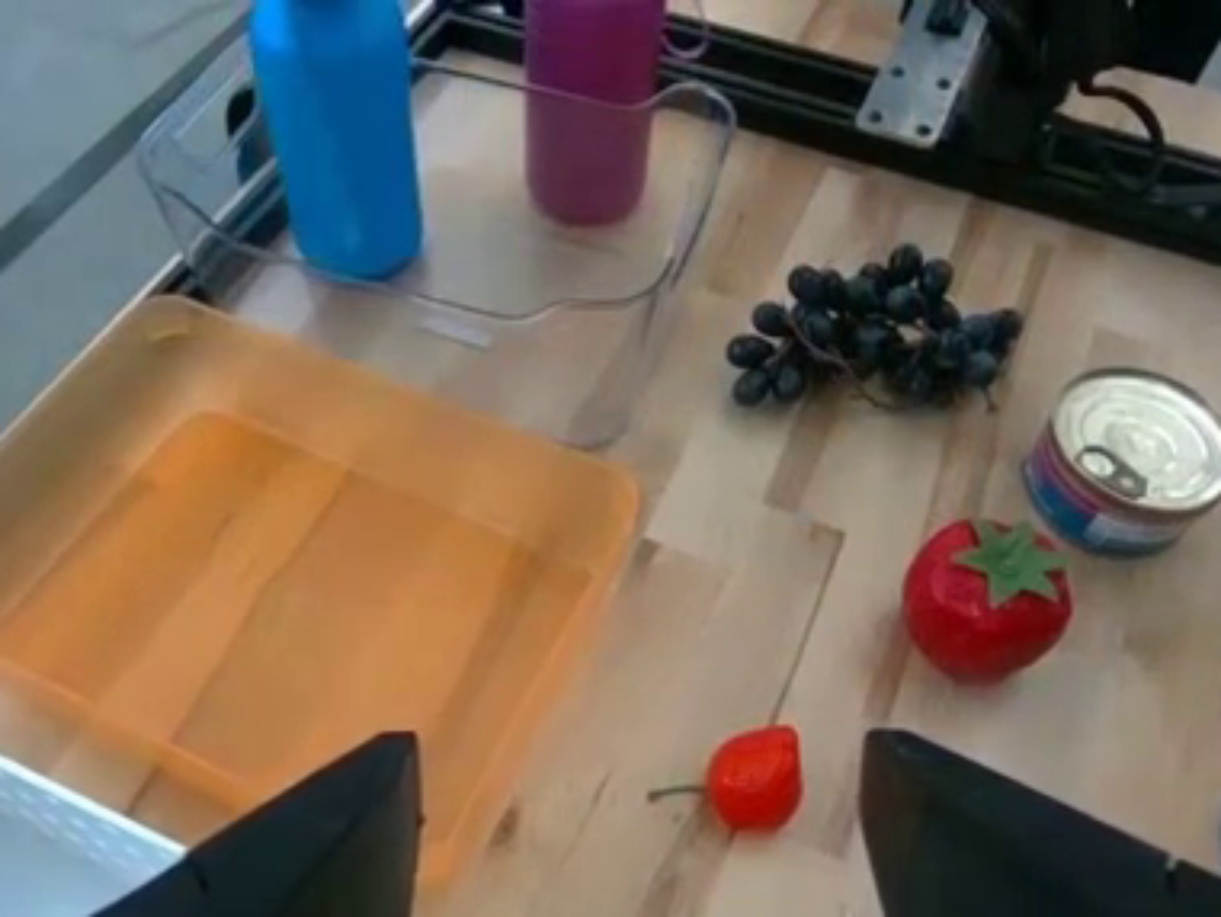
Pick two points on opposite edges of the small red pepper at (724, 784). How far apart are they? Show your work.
Real size ≈ 3.1 cm
Endpoints: (724, 742), (724, 822)
Apparent size = 822 − 742 = 80 px
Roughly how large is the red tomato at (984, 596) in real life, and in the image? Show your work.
Real size ≈ 6.5 cm
Endpoints: (910, 634), (1059, 559)
Apparent size = √((1059 − 910)² + (634 − 559)²) = 167 px
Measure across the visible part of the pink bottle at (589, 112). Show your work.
Real size ≈ 6.4 cm
Endpoints: (527, 112), (645, 112)
Apparent size = 645 − 527 = 118 px
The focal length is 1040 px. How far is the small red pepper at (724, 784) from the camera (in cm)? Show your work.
Distance = focal length × real size ÷ apparent size = 1040 × 3.1 ÷ 80 = 40.3 cm
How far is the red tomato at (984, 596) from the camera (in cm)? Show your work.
Distance = focal length × real size ÷ apparent size = 1040 × 6.5 ÷ 167 = 40.5 cm
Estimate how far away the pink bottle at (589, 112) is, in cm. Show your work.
Distance = focal length × real size ÷ apparent size = 1040 × 6.4 ÷ 118 = 56.4 cm
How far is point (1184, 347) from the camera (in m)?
0.567
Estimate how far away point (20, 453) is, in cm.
45.4
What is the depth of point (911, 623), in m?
0.443
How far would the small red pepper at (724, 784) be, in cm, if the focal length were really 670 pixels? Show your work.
Distance = focal length × real size ÷ apparent size = 670 × 3.1 ÷ 80 = 26.0 cm
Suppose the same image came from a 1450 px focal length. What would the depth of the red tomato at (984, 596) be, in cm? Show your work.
Distance = focal length × real size ÷ apparent size = 1450 × 6.5 ÷ 167 = 56.4 cm
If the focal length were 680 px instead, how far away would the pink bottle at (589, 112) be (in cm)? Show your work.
Distance = focal length × real size ÷ apparent size = 680 × 6.4 ÷ 118 = 36.9 cm
